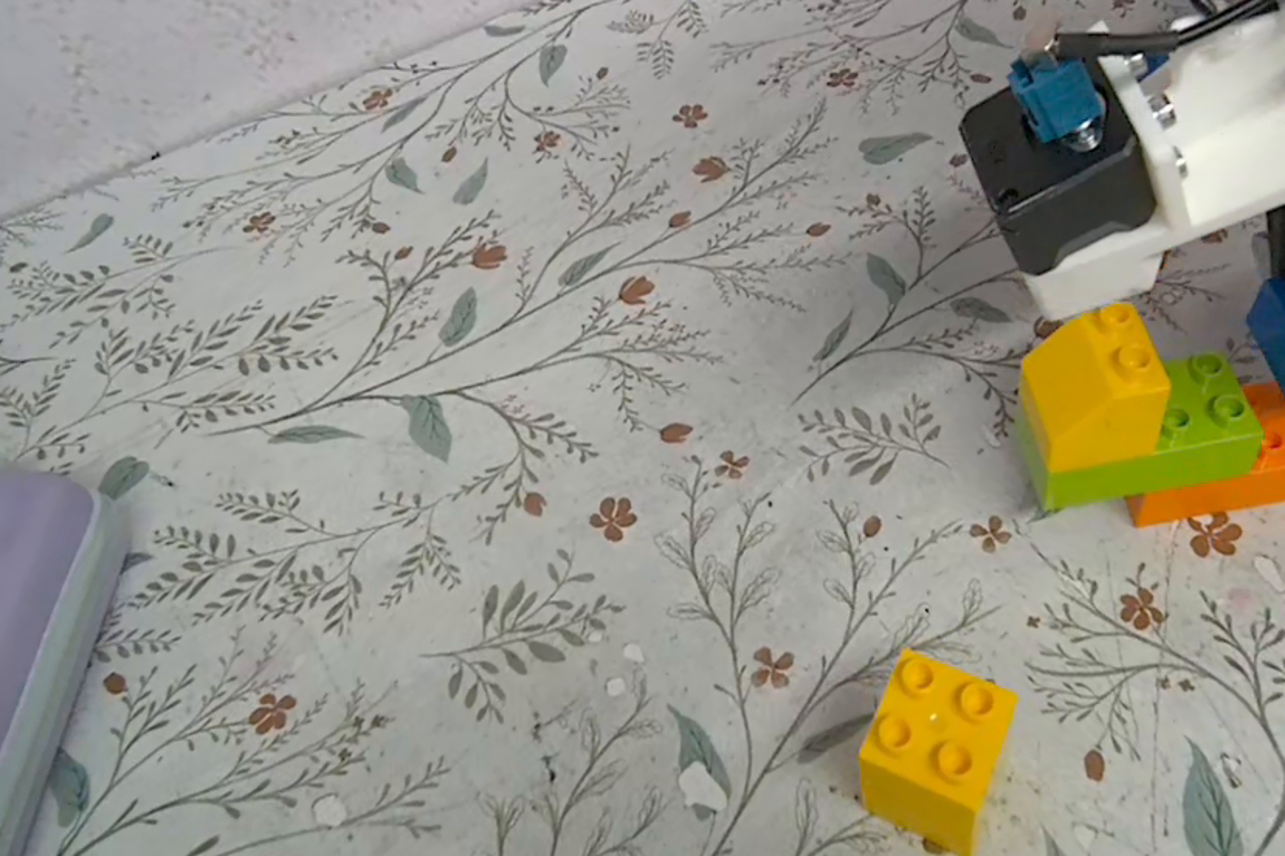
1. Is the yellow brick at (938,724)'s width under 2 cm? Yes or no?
No.
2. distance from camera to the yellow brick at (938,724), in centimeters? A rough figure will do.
~27 cm.
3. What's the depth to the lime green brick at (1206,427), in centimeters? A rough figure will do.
~30 cm.
